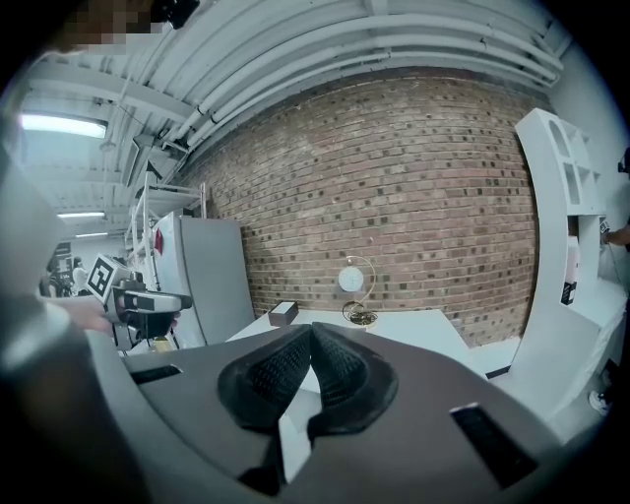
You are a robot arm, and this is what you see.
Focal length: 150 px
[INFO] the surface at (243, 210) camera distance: 120.3 centimetres
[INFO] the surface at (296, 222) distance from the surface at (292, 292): 52.6 centimetres
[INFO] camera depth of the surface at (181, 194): 109.3 centimetres
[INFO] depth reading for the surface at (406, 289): 81.7 centimetres
